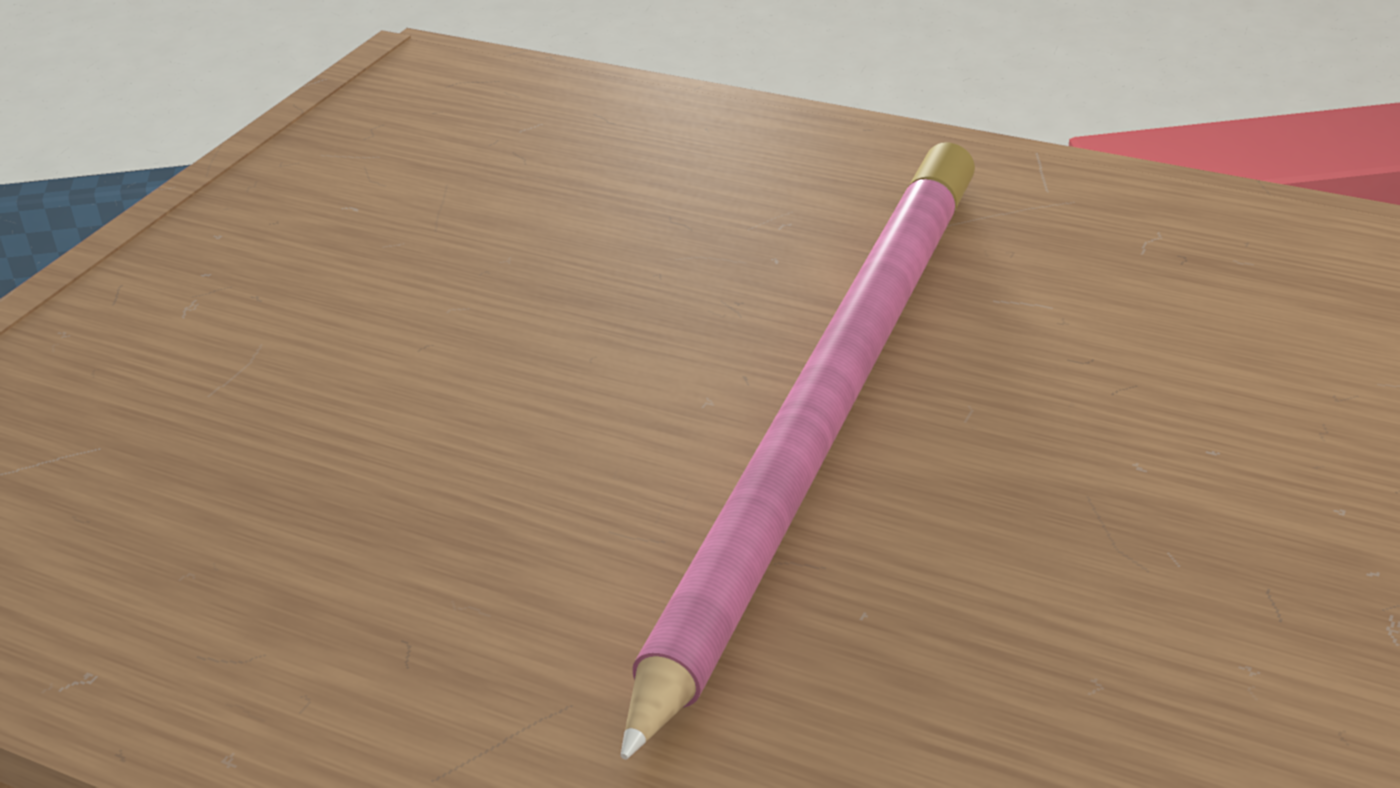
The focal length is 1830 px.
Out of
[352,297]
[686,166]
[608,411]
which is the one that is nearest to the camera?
[608,411]

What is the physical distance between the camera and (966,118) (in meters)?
3.279

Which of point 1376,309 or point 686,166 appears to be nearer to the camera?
point 1376,309

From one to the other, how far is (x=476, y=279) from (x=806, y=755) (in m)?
0.106

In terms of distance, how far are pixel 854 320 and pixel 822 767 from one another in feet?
0.236

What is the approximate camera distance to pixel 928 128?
300mm

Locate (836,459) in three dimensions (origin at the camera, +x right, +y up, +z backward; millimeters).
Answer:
(17, -8, -231)

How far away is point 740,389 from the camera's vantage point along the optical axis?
9.61 inches

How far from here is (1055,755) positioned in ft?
0.621

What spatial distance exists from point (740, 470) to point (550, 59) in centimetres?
12.5

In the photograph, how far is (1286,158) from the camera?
163.8 centimetres

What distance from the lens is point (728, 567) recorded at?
0.670 ft

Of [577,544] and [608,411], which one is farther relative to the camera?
[608,411]

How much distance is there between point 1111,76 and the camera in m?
3.381

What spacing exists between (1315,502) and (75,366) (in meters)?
0.167

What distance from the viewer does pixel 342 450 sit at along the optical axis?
23.8 centimetres

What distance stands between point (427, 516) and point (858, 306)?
0.064m

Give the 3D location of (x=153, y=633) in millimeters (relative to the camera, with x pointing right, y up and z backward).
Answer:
(-63, -28, -211)

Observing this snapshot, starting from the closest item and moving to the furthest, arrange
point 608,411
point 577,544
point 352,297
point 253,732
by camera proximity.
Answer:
point 253,732, point 577,544, point 608,411, point 352,297

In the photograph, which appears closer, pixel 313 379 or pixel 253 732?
pixel 253 732

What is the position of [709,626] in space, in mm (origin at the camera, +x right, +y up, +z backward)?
(1, -25, -198)

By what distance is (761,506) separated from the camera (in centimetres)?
21.2

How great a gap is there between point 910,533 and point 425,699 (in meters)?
0.061
